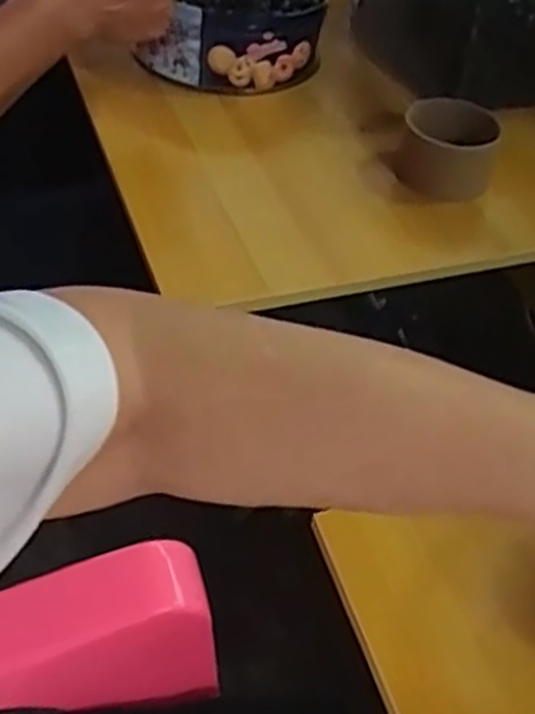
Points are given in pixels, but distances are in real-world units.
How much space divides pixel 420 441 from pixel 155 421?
9.4 centimetres

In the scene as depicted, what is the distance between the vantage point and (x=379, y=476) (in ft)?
0.983

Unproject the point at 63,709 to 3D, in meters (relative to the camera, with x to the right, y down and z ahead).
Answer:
(-0.115, 0.200, 0.479)

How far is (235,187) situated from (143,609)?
0.388m

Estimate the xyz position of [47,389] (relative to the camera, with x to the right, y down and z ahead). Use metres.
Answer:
(-0.069, 0.010, 0.263)

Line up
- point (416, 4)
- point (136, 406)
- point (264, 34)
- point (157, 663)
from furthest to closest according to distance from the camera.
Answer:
1. point (416, 4)
2. point (264, 34)
3. point (157, 663)
4. point (136, 406)

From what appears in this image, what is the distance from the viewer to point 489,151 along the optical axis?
0.687 meters

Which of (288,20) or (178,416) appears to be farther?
(288,20)

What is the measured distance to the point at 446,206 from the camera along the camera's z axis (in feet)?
2.303

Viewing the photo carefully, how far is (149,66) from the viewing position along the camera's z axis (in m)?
0.837

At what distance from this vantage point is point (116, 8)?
0.687m

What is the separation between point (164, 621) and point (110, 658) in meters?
0.038

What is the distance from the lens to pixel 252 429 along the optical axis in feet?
0.975

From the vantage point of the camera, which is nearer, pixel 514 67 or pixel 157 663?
pixel 157 663

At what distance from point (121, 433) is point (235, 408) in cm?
4.2

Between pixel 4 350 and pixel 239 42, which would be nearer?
pixel 4 350

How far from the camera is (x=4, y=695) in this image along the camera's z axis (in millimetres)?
450

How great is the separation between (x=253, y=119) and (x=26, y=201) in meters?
0.244

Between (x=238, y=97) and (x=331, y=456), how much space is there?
606 mm

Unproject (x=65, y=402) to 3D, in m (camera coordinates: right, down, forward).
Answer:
(-0.064, 0.015, 0.268)

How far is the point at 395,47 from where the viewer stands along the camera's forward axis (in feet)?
2.990

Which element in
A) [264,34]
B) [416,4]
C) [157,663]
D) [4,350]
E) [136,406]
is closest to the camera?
[4,350]

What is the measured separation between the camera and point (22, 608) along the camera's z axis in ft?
1.461
